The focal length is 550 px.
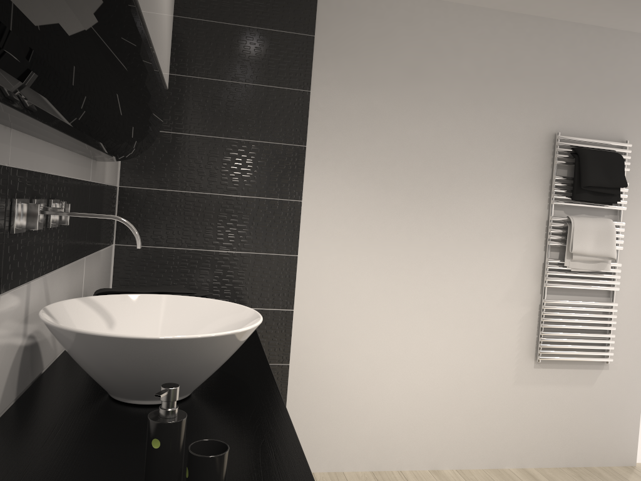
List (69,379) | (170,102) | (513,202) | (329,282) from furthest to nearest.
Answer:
1. (513,202)
2. (329,282)
3. (170,102)
4. (69,379)

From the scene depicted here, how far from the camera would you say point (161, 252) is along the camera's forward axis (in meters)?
2.70

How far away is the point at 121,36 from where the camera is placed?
1.01m

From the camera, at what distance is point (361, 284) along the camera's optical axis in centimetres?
291

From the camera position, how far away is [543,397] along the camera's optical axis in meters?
3.15

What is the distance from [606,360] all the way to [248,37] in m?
2.66

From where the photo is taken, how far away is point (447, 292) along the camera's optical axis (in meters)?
3.01

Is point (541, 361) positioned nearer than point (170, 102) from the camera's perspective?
No

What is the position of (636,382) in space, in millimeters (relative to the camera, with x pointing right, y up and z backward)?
(1868, -948, -3274)

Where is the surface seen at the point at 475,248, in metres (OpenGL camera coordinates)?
(0.85, -0.15, -3.04)

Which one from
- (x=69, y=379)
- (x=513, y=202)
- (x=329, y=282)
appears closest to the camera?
(x=69, y=379)

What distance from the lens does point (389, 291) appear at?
116 inches

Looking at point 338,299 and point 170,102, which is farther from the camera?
point 338,299

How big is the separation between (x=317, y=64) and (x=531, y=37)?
1219 mm

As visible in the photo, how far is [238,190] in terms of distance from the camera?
276cm

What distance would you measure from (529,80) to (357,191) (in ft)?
3.80

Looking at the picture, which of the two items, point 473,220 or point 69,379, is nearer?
point 69,379

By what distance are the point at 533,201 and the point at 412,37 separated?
1123mm

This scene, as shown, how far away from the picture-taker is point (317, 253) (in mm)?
2860

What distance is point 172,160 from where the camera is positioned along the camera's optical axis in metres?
2.70

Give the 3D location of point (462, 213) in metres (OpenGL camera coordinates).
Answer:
(0.77, 0.05, -3.01)

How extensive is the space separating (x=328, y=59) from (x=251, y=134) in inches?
22.0

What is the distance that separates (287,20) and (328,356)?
1723 mm
